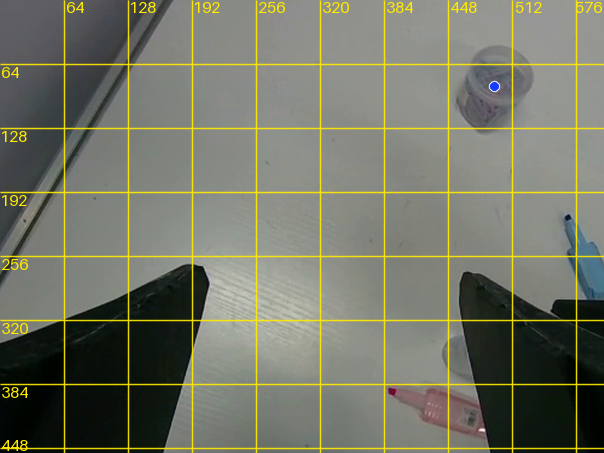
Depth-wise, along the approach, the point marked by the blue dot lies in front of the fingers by 28.8 centimeters.
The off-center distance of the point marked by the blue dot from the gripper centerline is 13.5 centimeters to the right.
